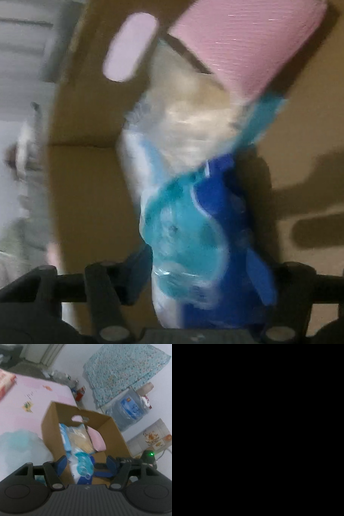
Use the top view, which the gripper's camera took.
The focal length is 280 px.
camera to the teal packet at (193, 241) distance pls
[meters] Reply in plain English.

Seen from the camera, the teal packet at (193, 241) lies at a depth of 0.157 meters.

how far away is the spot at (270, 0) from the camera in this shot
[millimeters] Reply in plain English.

From the lens, the spot at (270, 0) is about 146 millimeters away.

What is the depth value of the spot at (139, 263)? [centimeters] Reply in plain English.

Along the camera's viewing axis, the spot at (139, 263) is 10.4 centimeters out.

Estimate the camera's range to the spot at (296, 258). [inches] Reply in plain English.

The camera is separated from the spot at (296, 258) by 6.4 inches.

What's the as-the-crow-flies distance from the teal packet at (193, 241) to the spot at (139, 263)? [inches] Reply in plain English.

distance from the teal packet at (193, 241) to the spot at (139, 263) is roughly 2.3 inches

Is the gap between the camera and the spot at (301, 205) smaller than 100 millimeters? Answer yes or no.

no

